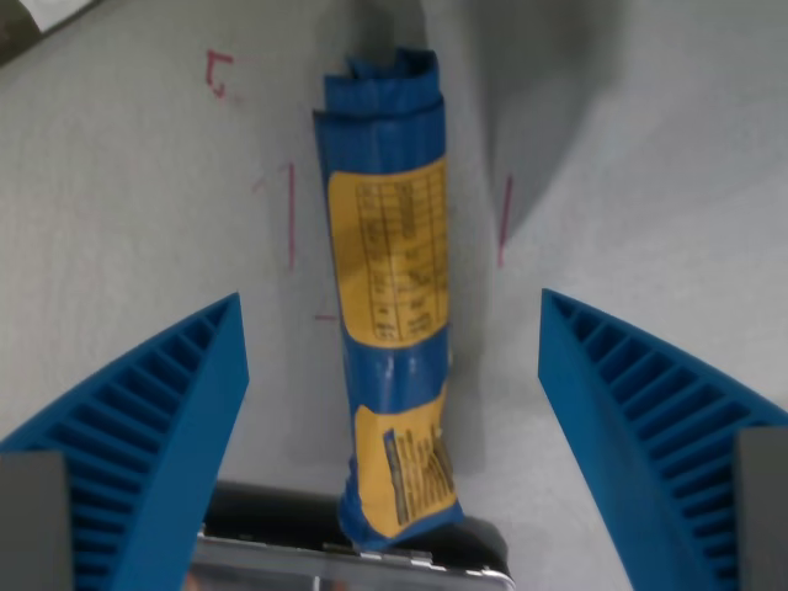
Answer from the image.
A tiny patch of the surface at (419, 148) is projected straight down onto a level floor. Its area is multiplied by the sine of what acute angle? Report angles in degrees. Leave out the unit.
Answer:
64
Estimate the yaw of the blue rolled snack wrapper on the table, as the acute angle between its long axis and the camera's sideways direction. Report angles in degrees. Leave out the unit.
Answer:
86
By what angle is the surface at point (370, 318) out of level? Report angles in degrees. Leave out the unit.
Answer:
26
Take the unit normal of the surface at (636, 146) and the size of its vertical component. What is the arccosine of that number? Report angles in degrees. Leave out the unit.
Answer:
0
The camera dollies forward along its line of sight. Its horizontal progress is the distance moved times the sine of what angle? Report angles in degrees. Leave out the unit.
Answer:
24
